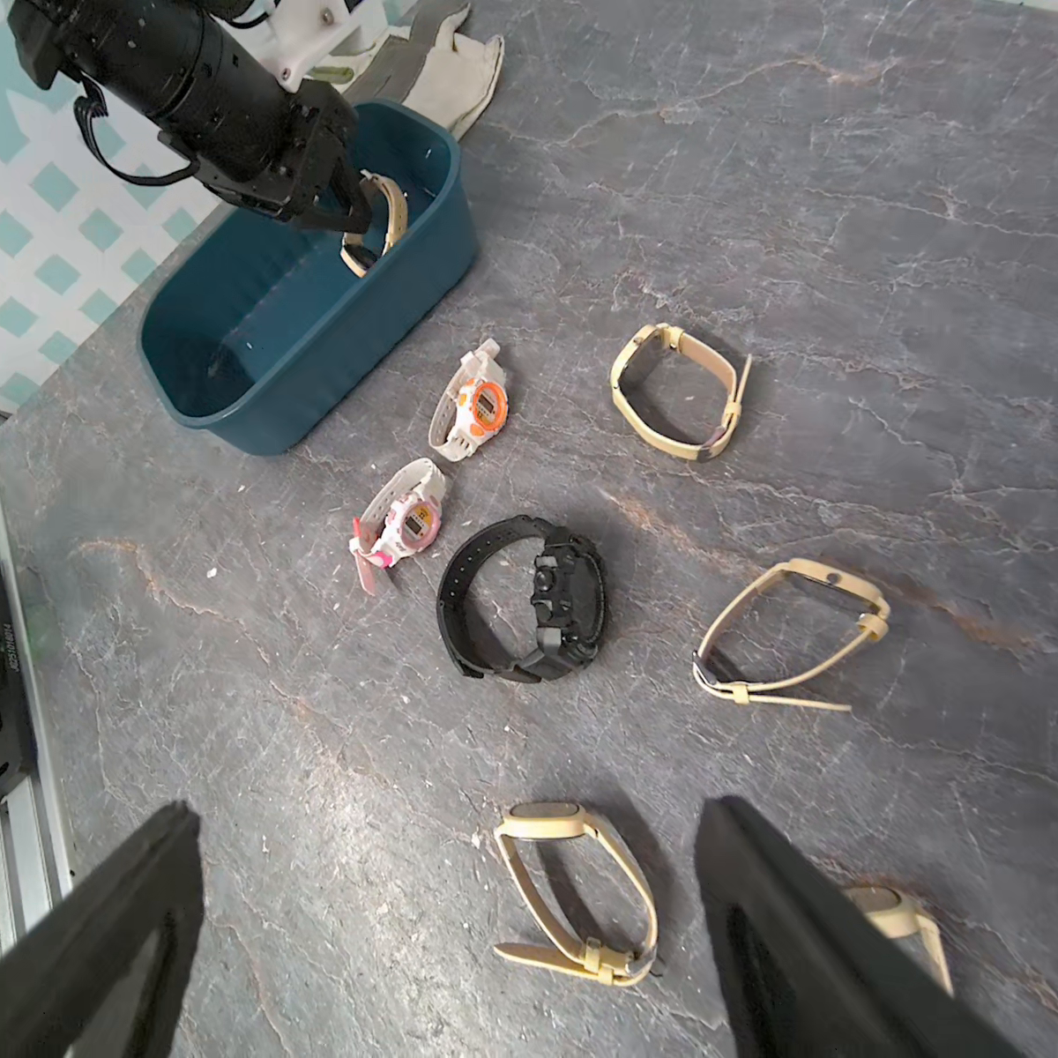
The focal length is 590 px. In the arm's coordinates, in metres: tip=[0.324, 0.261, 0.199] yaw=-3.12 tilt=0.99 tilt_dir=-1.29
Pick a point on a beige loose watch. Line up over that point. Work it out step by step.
Beige loose watch: at (574, 897)
Going straight down, the gripper lands at: (606, 846)
Offset right in the image: about -0.019 m
Offset up in the image: about -0.018 m
Image right, in the arm's axes = (cos(yaw), sin(yaw)) = (cos(-3.12), sin(-3.12)) = (-1.000, -0.022)
Image up, in the arm's axes = (-sin(yaw), cos(yaw)) = (0.022, -1.000)
Move = offset right * image right + offset up * image up = -0.019 * (-1.000, -0.022) + (-0.018) * (0.022, -1.000) = (0.019, 0.018) m
Goal = tip + move = (0.324, 0.261) + (0.019, 0.018) = (0.343, 0.279) m
Distance to move = sqrt(0.019^2 + 0.018^2) = 0.026 m
Lined up before moving (within 0.02 m)? 0.026 >= 0.02, so no
